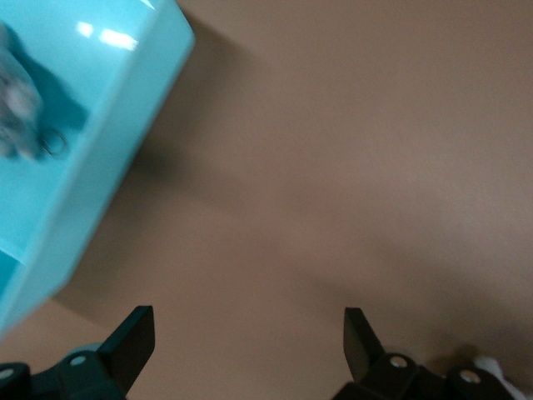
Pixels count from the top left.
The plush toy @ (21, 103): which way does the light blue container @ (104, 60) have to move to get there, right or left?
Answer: left
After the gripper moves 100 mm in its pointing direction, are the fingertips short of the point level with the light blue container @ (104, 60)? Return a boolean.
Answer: True
